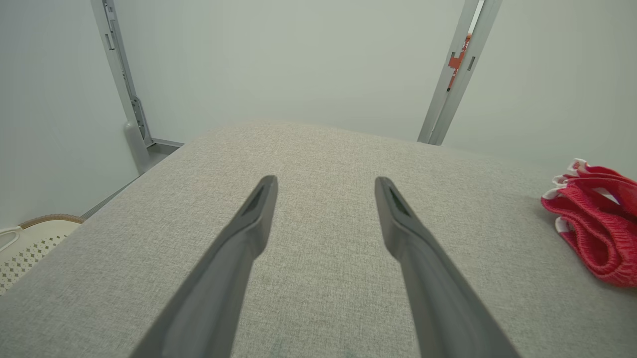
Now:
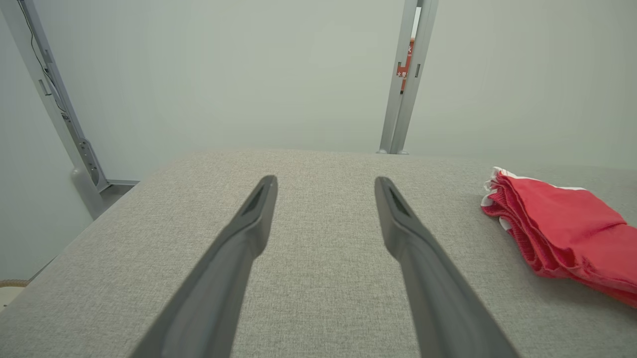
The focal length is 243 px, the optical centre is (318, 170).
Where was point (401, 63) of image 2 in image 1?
[455, 54]
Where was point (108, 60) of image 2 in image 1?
[166, 23]
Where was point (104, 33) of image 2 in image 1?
out of view
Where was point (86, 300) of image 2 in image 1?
[147, 233]
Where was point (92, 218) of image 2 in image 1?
[138, 173]
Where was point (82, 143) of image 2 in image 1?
[134, 100]
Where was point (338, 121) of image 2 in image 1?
[380, 107]
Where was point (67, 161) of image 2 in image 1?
[121, 114]
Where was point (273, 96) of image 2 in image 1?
[318, 75]
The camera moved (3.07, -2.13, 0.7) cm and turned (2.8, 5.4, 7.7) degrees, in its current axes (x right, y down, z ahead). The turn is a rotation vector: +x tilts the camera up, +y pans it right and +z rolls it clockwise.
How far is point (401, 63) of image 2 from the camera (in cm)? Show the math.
Match in image 1: (455, 54)
Lens distortion: small
With the camera's turn undone = (455, 54) rotated by (-2.8, -5.4, -7.7) degrees = (409, 58)
Shift in x = 409 - 401 = 8 px, too small to triangulate
Depth by eye ≈ 65.7 cm
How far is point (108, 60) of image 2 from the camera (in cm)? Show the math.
Match in image 1: (166, 23)
Lens distortion: too large to triangulate
Depth by eye ≈ 65.9 cm
